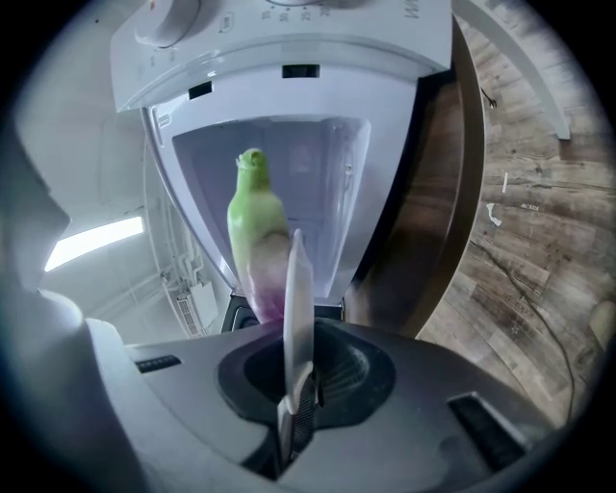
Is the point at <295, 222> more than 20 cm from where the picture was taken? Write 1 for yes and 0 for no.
1
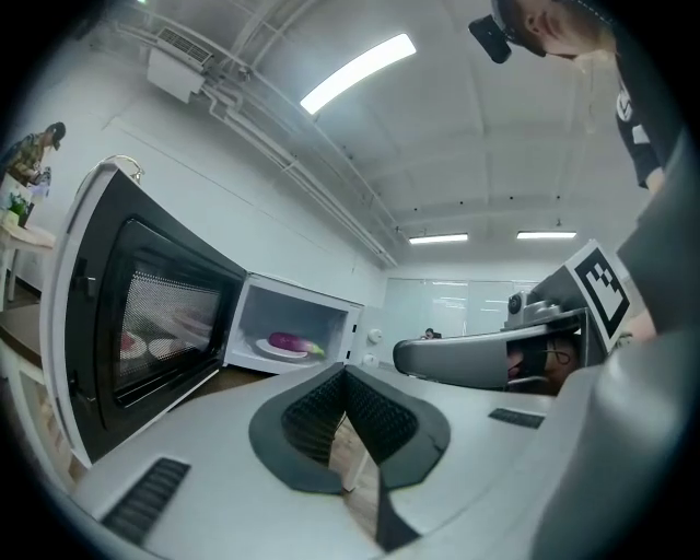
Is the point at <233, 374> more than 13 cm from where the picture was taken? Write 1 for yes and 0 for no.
1
